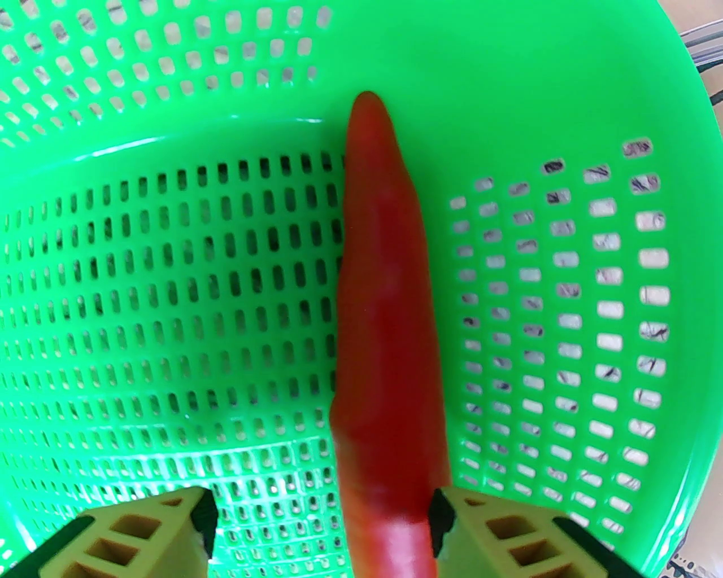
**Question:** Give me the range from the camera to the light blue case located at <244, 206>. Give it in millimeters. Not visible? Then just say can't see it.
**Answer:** can't see it

**Question:** How far from the camera would you say the spot at pixel <596, 212> is (millimeters)?
**Answer:** About 62 mm

**Question:** I need to know if the red chili located at <384, 310> is closer than 50 mm to the camera. Answer yes or no. Not visible? Then just say can't see it.
**Answer:** No

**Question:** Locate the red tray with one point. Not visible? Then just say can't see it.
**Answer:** can't see it

